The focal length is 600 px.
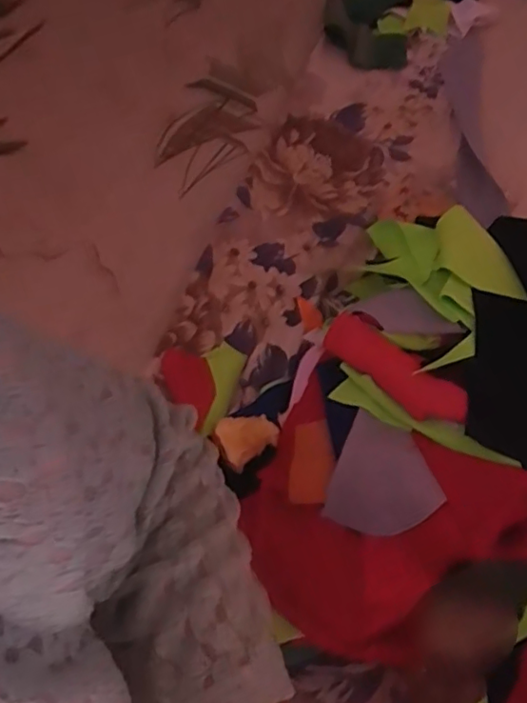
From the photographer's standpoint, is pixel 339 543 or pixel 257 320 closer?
pixel 339 543

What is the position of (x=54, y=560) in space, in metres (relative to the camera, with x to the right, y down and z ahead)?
(-0.062, 0.062, 0.191)

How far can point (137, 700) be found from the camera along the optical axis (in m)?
0.38

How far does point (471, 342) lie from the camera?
53.2 cm

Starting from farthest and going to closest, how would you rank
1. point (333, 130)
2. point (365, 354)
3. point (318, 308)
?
point (333, 130) → point (318, 308) → point (365, 354)

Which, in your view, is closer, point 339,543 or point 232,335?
point 339,543

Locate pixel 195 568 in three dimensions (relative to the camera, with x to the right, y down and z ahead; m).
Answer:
(-0.033, 0.105, 0.309)

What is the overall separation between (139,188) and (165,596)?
0.52m

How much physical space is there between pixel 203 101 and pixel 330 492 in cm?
50.3

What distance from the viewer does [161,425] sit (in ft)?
1.09

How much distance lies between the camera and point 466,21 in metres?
0.76

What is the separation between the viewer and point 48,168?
733 mm

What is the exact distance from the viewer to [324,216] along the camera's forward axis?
2.263ft

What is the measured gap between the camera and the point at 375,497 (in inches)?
19.96

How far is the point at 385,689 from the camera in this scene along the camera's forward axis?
521 mm

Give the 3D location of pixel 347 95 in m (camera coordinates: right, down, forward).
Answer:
(0.108, -0.328, 0.736)

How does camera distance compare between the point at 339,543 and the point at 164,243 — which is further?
the point at 164,243

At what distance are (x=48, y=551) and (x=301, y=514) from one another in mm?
359

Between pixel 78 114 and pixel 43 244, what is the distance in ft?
0.57

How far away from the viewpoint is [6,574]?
184mm

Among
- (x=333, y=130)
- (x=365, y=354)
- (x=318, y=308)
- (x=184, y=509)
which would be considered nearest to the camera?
(x=184, y=509)

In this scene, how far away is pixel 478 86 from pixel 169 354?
53.1 cm

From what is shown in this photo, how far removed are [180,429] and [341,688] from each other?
1.041 ft
